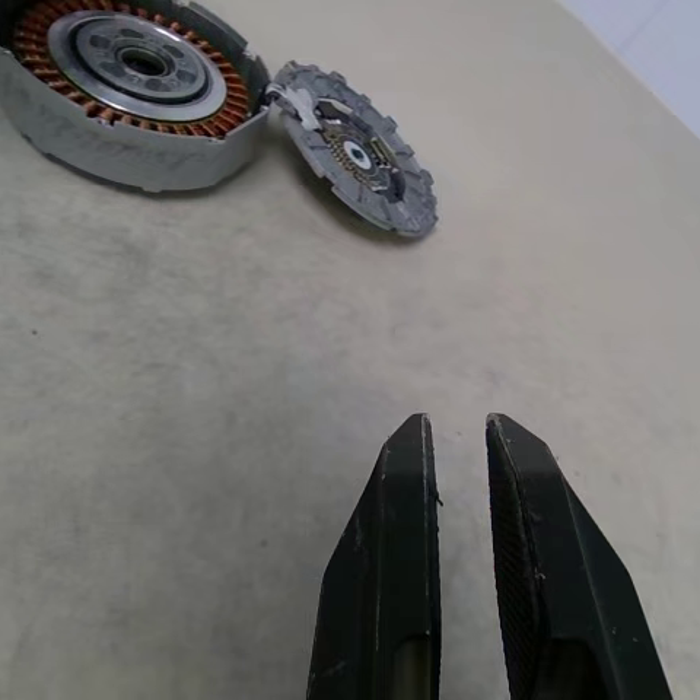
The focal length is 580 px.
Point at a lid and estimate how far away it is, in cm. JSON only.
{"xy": [352, 146], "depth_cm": 22.9}
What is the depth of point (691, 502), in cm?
23.0
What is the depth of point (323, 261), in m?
0.21
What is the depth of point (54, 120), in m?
0.17
